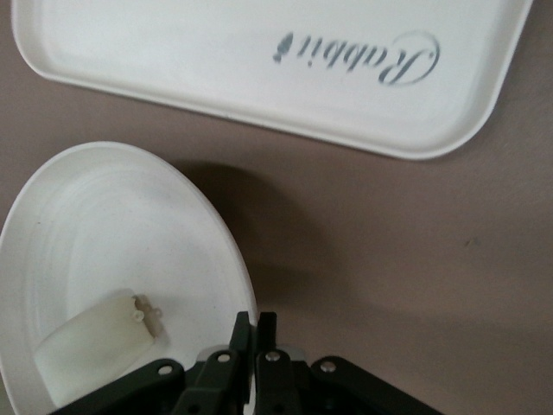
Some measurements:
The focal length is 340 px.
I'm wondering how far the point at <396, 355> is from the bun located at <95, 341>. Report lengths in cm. approximately 17.6 cm
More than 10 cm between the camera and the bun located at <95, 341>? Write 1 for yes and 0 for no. 1
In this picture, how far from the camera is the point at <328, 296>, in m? approximately 0.205 m
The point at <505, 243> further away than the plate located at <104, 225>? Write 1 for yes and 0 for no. 0
